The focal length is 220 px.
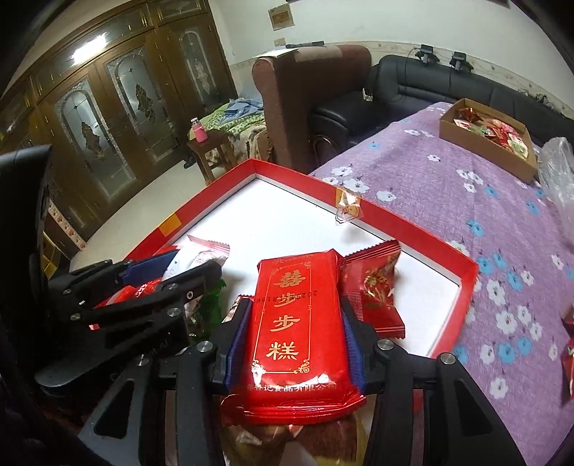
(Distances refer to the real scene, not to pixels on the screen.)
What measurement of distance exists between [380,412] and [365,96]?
159.4cm

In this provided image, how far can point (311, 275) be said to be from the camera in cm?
12.2

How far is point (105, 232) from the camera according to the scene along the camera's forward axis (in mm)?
1863

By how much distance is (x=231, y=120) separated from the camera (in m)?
1.578

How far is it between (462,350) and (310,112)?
1.356 m

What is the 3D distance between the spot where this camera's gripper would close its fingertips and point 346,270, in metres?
0.039

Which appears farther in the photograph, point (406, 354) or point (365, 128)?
point (365, 128)

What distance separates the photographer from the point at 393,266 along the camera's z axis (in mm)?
136

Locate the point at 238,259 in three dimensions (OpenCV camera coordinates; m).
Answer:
(-0.048, 0.011, 0.191)

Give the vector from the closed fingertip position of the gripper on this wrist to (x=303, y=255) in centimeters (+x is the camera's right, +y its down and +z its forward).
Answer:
(0.6, -3.1, 1.0)

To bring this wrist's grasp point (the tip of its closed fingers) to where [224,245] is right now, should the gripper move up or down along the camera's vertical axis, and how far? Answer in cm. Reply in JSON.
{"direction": "up", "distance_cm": 3.8}

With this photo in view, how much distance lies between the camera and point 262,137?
1310 mm

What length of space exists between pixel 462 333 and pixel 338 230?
13.7 centimetres

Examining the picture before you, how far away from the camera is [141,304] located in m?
0.086

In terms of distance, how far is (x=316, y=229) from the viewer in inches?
7.70

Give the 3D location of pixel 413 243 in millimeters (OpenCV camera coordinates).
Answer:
(93, -3, 153)

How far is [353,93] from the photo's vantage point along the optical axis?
1.191m

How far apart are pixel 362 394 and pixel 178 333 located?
0.256ft

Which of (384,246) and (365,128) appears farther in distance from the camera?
(365,128)

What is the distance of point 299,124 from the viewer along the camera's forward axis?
116.2 centimetres

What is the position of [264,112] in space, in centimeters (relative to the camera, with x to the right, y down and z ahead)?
(-16.4, -79.5, 111.9)

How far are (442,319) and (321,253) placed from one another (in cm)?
10.0

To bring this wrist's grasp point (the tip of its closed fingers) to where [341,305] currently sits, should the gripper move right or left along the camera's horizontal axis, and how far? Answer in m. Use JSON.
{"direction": "right", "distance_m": 0.023}

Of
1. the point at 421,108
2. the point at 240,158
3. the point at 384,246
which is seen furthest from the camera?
the point at 240,158

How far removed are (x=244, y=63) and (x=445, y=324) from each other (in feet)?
10.386

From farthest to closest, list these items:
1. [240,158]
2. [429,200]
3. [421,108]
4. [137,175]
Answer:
[137,175], [240,158], [421,108], [429,200]

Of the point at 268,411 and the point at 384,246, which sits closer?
the point at 268,411
